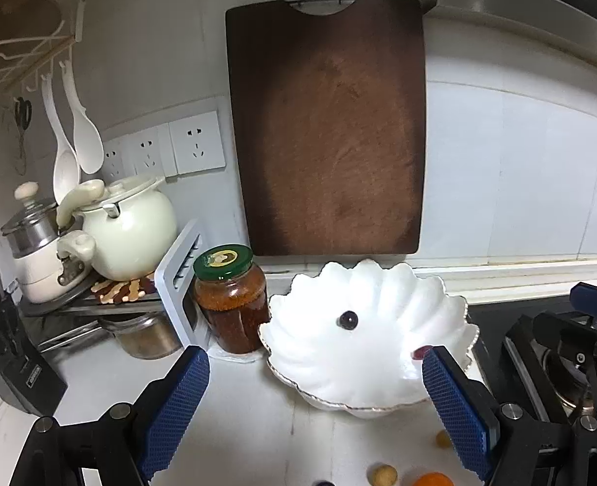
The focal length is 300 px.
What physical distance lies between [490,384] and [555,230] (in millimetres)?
351

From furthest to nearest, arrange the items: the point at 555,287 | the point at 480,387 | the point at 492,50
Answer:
the point at 555,287, the point at 492,50, the point at 480,387

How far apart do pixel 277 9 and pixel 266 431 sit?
1.765 feet

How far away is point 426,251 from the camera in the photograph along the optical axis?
1.612 feet

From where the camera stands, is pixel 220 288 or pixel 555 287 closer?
pixel 220 288

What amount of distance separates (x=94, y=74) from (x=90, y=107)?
2.48 inches

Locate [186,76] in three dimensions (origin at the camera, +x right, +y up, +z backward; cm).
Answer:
(-17.3, 25.6, -39.5)

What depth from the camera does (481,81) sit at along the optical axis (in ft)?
1.14

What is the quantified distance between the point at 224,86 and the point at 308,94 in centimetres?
13.0

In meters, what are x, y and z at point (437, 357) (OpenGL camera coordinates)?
(0.050, -0.041, -0.097)

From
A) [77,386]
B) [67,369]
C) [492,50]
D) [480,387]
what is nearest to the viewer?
[480,387]

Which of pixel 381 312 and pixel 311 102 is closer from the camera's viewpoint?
pixel 311 102

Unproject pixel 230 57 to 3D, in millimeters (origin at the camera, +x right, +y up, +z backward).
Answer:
(-97, 257, -358)

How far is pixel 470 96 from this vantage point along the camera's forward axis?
1.191 feet

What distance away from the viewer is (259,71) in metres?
0.36

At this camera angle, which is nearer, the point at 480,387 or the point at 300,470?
the point at 480,387

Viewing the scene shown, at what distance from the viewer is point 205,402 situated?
1.163ft

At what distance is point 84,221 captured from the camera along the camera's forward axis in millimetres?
355

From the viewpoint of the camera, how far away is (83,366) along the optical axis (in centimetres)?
41.7

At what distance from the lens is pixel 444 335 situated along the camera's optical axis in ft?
1.25

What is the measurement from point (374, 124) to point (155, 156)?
34.7 cm

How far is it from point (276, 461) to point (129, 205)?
36.4cm

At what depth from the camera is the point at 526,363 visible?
293 millimetres
